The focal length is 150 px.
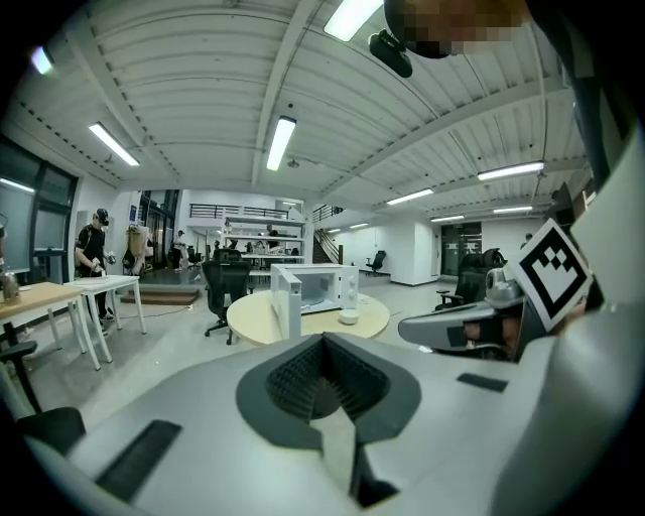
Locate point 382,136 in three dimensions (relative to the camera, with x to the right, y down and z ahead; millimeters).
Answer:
(964, -1924, 1918)

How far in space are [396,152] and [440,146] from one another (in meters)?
0.848

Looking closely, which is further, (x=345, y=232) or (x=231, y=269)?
(x=345, y=232)

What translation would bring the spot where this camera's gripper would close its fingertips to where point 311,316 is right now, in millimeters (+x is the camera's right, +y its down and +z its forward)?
(-55, 251, 659)

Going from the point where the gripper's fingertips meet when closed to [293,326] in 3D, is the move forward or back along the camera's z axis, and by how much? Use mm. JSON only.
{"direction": "forward", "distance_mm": 259}

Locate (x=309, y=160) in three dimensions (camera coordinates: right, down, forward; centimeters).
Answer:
(-19.3, -171.9, 239.3)

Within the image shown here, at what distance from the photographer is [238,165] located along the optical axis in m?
2.711

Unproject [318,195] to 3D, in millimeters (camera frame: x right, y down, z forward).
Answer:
(-58, -1878, 4271)

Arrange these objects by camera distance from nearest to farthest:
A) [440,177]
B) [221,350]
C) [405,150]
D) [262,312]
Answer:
[262,312] < [221,350] < [405,150] < [440,177]

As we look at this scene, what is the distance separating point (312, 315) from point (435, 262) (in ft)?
21.356

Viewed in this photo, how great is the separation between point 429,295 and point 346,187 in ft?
12.606

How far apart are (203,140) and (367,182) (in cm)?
359.4

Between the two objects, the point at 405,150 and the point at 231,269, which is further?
the point at 405,150

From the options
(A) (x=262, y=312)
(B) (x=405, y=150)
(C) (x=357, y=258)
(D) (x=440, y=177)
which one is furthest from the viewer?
(C) (x=357, y=258)

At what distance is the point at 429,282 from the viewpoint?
5.281 metres

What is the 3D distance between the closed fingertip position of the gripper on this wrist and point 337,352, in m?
0.026

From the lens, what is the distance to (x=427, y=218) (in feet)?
16.563

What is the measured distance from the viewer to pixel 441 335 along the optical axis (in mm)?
117

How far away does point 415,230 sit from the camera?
4.808 meters

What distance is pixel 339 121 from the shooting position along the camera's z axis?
1699 millimetres

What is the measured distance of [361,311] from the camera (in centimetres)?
85.3

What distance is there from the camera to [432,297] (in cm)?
350.1

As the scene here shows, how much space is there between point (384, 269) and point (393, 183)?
340.6 cm

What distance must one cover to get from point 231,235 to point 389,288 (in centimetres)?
473.8

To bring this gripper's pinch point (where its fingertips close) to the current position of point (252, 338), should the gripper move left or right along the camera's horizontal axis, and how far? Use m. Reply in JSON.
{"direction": "left", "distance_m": 0.278}

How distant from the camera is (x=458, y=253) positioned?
470.9cm

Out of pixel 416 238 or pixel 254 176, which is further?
pixel 416 238
